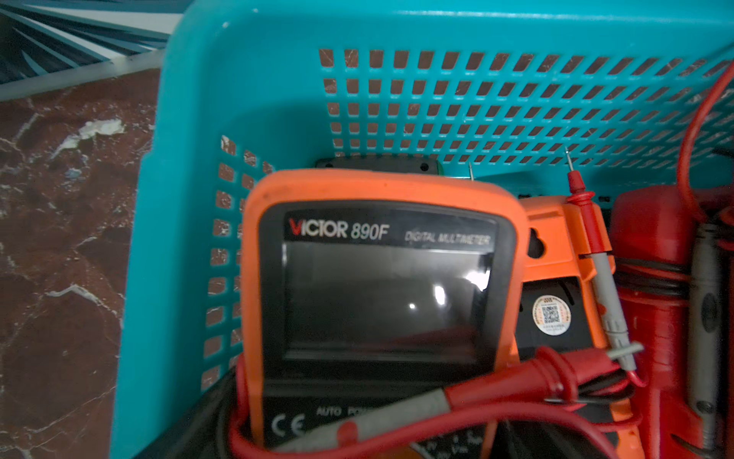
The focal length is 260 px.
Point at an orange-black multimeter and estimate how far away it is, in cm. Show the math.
Location: (337, 223)
Edges: (242, 310), (519, 302)
Apparent span = √((519 − 242)² + (310 − 302)²) = 277 px
True span ≈ 7.6 cm
Depth = focal length × true span / apparent span = 260 × 7.6 / 277 = 7.1 cm
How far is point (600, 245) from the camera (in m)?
0.14
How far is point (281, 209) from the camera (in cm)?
6.5
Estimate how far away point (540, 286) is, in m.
0.15
